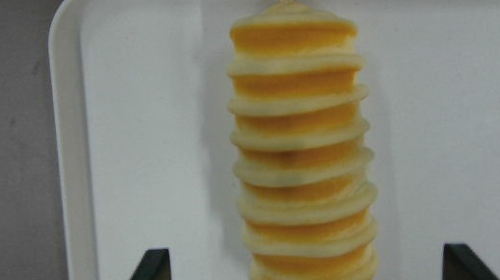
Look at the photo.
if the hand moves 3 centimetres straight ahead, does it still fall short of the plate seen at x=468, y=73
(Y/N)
Y
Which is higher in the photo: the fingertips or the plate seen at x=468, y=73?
In the photo, the plate seen at x=468, y=73 appears higher than the fingertips.
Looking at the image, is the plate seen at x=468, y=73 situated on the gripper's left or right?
To bring the tool in line with the plate seen at x=468, y=73, nudge it right.
